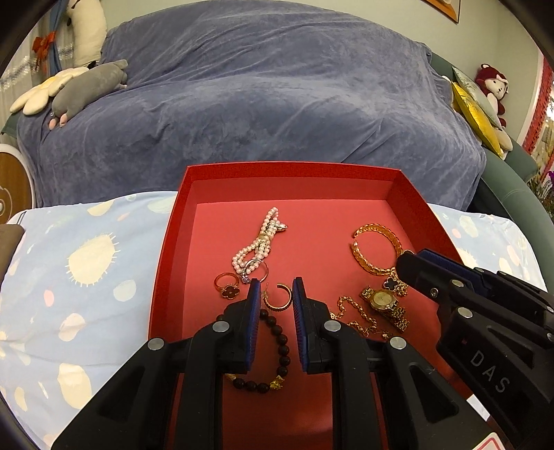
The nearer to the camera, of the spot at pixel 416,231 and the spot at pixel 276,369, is the spot at pixel 276,369.
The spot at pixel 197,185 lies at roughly 20 centimeters from the camera.
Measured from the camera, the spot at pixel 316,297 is 17 centimeters away.
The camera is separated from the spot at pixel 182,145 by 56 centimeters.
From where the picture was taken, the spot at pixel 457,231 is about 25 centimeters away.
